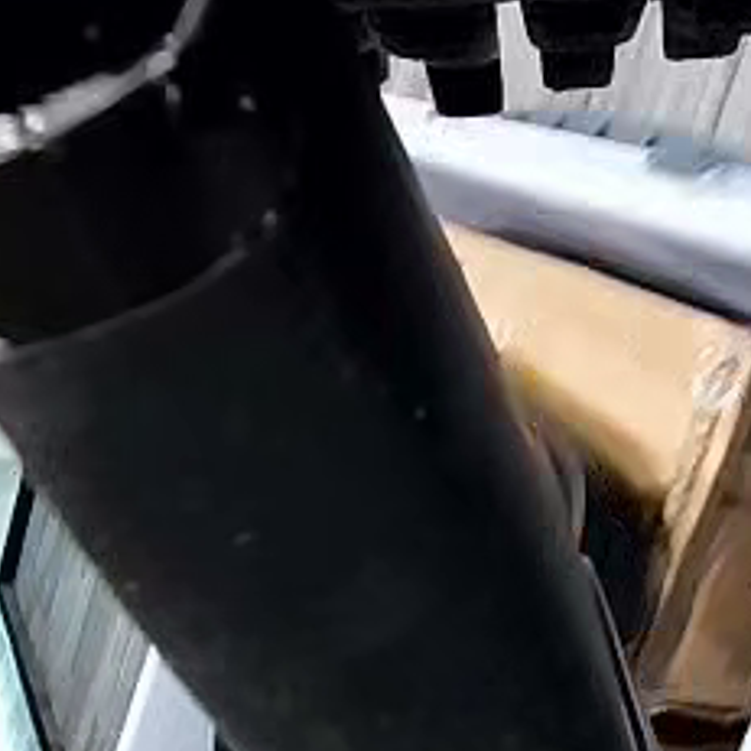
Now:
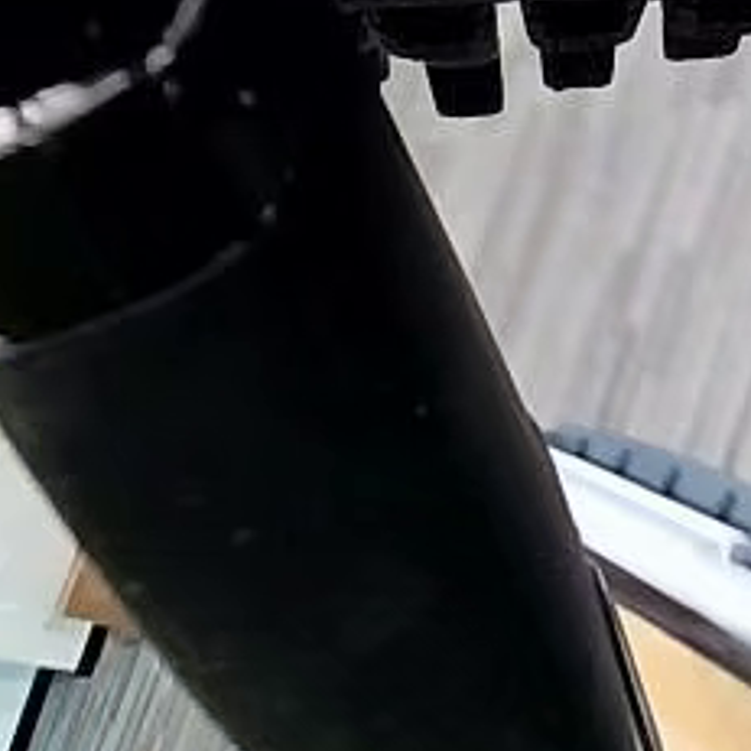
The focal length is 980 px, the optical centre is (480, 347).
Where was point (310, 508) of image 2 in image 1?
on the gripper
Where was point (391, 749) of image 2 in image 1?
on the gripper
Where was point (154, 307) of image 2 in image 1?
on the gripper
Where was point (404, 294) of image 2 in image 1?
on the gripper
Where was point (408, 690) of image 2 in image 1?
on the gripper
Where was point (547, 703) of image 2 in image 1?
on the gripper
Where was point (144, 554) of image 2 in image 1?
on the gripper
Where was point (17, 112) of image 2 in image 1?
on the gripper
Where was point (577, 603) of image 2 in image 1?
on the gripper
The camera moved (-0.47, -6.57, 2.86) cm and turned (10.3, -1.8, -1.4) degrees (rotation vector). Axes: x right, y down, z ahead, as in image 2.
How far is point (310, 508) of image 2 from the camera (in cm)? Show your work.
In image 1: it moves with the camera, so can't triangulate
Depth ≈ 6.5 cm
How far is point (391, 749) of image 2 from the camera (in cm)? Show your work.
In image 1: it moves with the camera, so can't triangulate
Depth ≈ 7.9 cm
